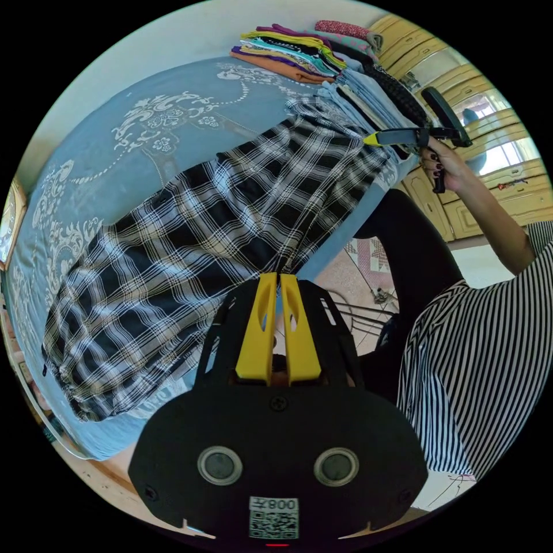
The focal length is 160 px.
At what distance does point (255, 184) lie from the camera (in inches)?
10.66

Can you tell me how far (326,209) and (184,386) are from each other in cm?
45.1

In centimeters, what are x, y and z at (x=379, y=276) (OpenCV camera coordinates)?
(80.3, -3.4, 115.4)

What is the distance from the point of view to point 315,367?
0.06 metres

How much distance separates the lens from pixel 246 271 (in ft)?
0.85

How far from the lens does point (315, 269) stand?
1.036 feet

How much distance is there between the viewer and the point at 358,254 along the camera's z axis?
1082 mm

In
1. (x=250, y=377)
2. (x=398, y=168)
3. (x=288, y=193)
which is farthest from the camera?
(x=398, y=168)

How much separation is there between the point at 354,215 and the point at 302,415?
0.40 meters

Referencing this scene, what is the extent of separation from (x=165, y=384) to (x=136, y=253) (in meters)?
0.24

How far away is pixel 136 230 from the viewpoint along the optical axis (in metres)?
0.21

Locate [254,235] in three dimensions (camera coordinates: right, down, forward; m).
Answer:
(-0.041, -0.078, 0.267)

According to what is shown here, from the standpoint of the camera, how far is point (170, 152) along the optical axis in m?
0.24

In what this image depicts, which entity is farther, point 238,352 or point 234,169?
point 234,169

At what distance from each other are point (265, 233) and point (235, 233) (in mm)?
51

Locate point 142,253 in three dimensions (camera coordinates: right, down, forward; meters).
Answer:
(-0.236, -0.048, 0.218)

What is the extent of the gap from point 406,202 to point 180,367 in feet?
2.23

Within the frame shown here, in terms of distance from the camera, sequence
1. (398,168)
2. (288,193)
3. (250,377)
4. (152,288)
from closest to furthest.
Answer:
1. (250,377)
2. (152,288)
3. (288,193)
4. (398,168)

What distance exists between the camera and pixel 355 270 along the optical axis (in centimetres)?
109.9

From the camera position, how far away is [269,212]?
0.28 m

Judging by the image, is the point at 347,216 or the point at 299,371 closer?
the point at 299,371

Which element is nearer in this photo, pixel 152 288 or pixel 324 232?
pixel 152 288
